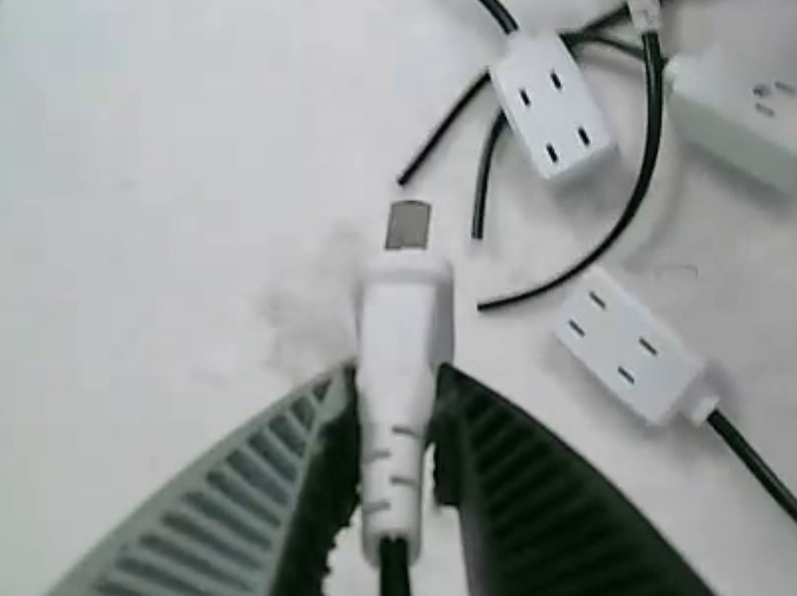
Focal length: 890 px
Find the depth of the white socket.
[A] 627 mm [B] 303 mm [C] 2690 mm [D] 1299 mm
B
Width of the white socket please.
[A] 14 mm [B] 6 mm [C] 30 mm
C
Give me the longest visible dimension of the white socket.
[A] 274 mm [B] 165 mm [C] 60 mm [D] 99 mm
C
